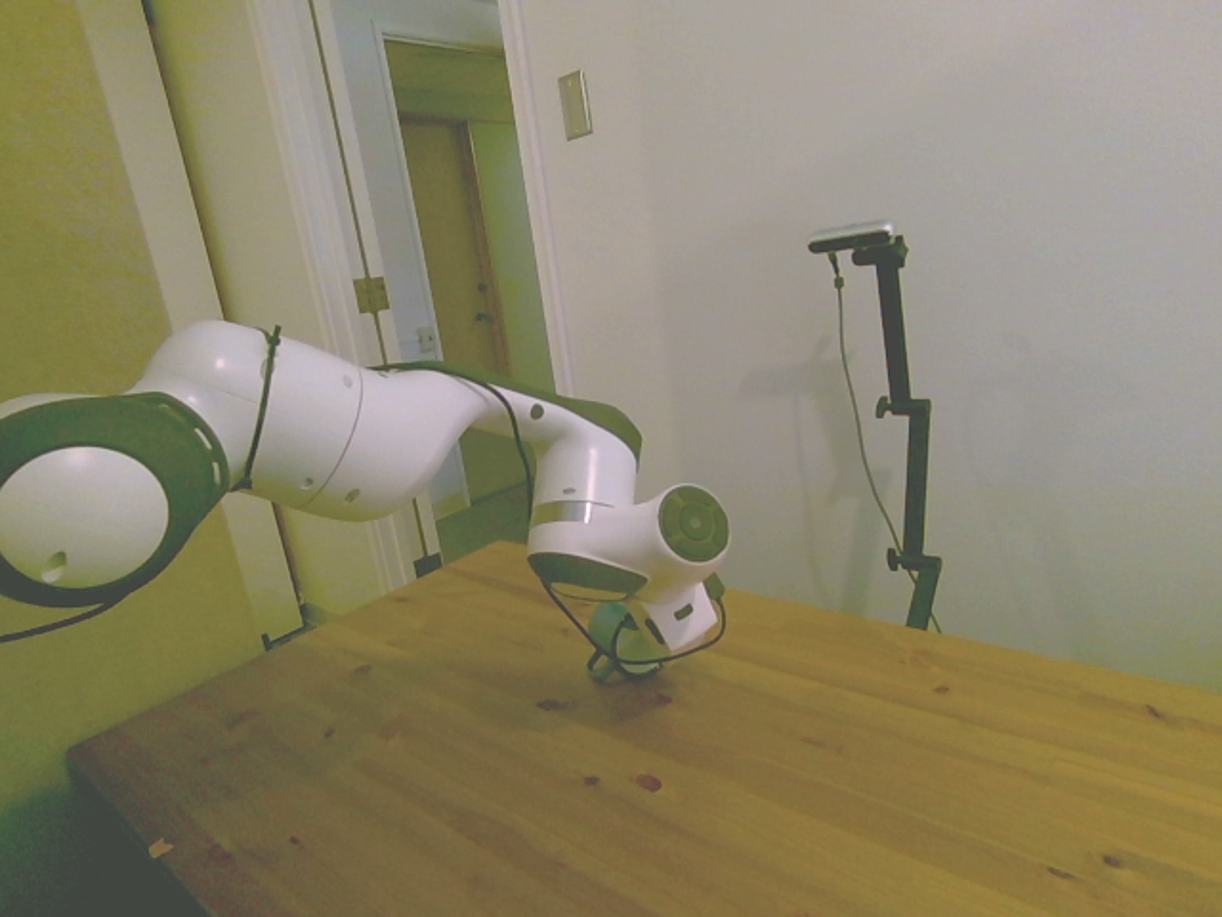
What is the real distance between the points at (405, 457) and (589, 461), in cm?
20.4
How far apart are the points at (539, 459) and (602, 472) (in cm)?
6.8
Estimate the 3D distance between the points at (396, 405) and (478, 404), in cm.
8.8
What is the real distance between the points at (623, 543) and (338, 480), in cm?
24.8
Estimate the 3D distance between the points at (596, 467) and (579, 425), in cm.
4.1
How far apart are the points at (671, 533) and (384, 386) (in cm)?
26.0
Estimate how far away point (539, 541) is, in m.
0.659
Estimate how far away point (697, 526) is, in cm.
63.8
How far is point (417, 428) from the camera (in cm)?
51.9
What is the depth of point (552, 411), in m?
0.659
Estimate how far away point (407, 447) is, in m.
0.510
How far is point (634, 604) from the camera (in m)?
0.760
